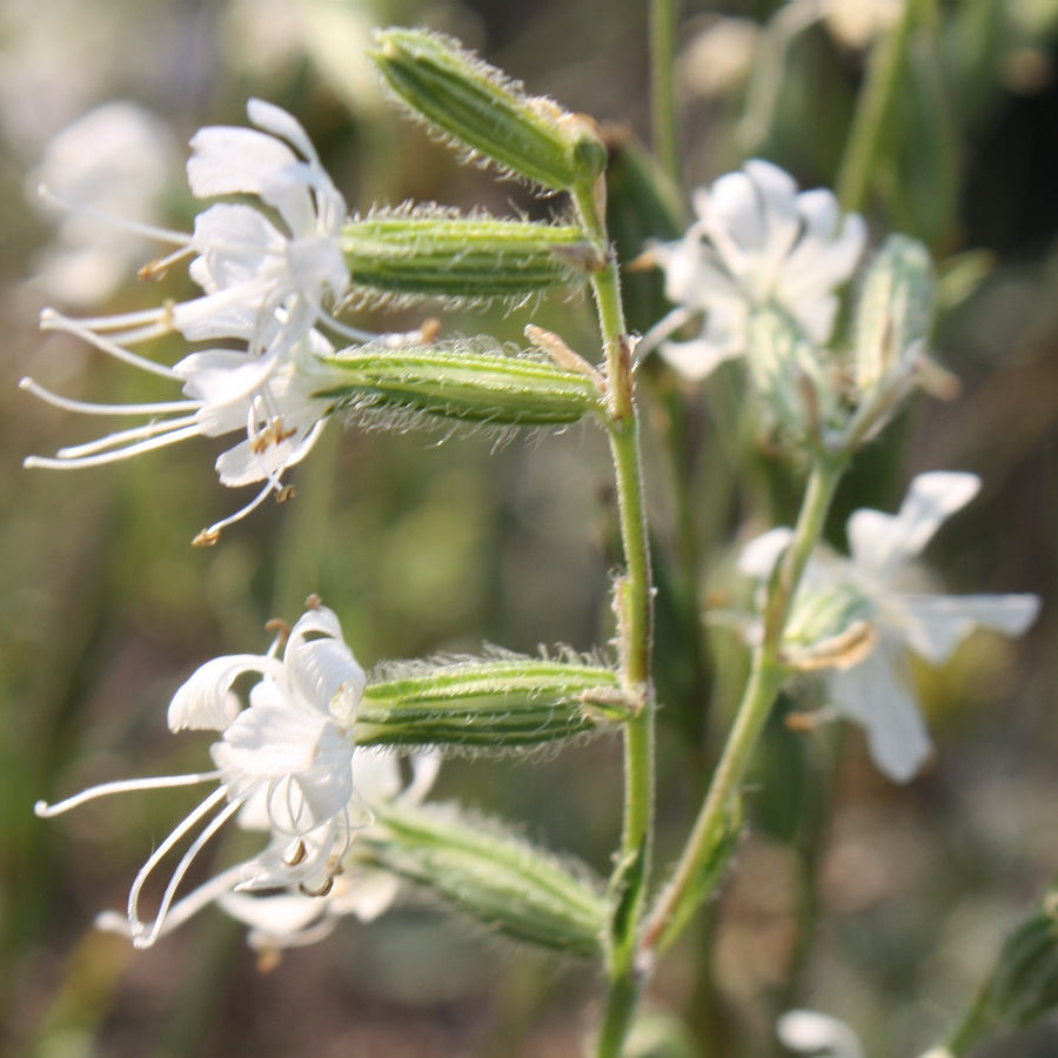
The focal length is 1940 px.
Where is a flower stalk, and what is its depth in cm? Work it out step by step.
Pixel: (744, 721)
Edges: (653, 957), (839, 456)
Size in pixels = √((839 - 653)² + (957 - 456)²) = 534 px
True size ≈ 2.6 cm
Distance from the camera = focal length · true size / size in pixels = 1940 · 2.6 / 534 = 9.4 cm
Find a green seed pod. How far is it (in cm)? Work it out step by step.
Pixel: (460, 387)
Edges: (316, 394), (601, 399)
Size in pixels = √((601 - 316)² + (399 - 394)²) = 285 px
True size ≈ 1.3 cm
Distance from the camera = focal length · true size / size in pixels = 1940 · 1.3 / 285 = 8.8 cm
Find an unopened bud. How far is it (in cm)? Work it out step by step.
Pixel: (489, 111)
Edges: (376, 42), (597, 174)
Size in pixels = √((597 - 376)² + (174 - 42)²) = 257 px
True size ≈ 1.1 cm
Distance from the camera = focal length · true size / size in pixels = 1940 · 1.1 / 257 = 8.3 cm
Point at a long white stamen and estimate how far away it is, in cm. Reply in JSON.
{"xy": [122, 788], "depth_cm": 8.6}
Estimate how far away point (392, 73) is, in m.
0.083
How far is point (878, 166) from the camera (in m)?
0.122
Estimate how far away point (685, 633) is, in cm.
11.4
